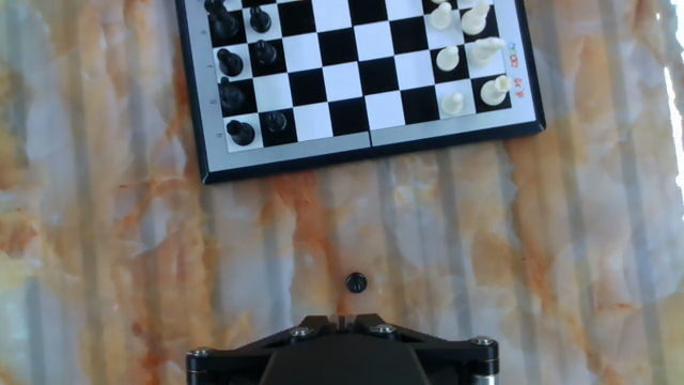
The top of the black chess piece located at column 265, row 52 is 3.3 cm above the work surface.
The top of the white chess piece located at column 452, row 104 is 3.2 cm above the work surface.
